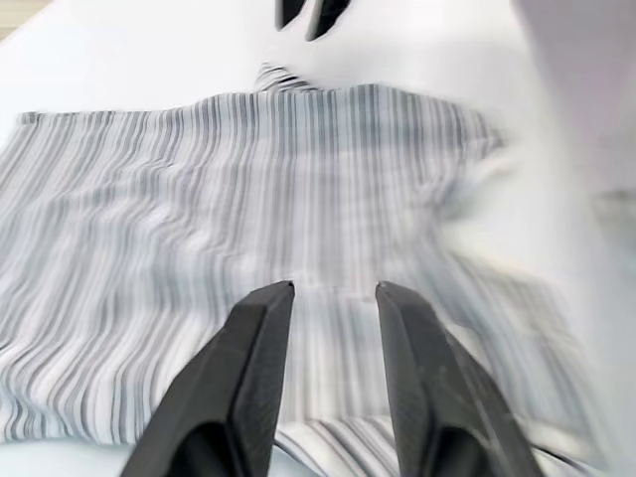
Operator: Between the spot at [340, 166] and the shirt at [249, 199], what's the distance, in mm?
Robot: Close to 78 millimetres.
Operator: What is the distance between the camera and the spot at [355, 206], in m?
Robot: Depth: 0.225 metres.
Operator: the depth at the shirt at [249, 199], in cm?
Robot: 23.7 centimetres or so.
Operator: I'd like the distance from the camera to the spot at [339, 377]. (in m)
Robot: Its depth is about 0.164 metres.
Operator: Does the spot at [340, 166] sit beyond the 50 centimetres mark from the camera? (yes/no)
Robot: no
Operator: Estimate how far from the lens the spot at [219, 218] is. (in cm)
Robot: Maybe 22.9 centimetres.
